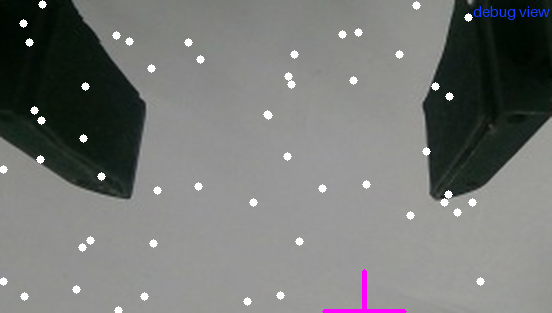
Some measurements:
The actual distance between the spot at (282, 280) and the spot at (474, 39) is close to 0.227 m.
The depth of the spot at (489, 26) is 0.070 m.
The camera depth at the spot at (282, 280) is 0.277 m.
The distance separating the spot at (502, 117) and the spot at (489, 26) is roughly 0.015 m.
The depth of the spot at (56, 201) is 0.218 m.
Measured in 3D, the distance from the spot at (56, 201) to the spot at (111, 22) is 0.098 m.
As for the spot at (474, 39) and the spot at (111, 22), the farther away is the spot at (111, 22).
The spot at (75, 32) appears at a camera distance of 0.084 m.
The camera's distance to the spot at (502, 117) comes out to 0.066 m.
